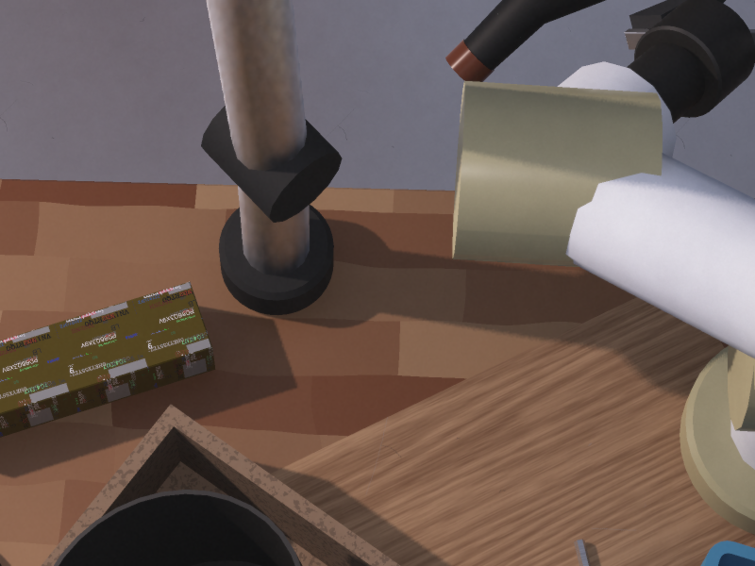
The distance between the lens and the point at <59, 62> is 229 centimetres.
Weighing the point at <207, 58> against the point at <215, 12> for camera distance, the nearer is the point at <215, 12>.
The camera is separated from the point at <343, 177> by 225 centimetres.
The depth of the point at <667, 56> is 139 centimetres.
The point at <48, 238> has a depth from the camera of 157 centimetres.
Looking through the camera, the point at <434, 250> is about 157 centimetres away.
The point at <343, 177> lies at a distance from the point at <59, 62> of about 31 centimetres.
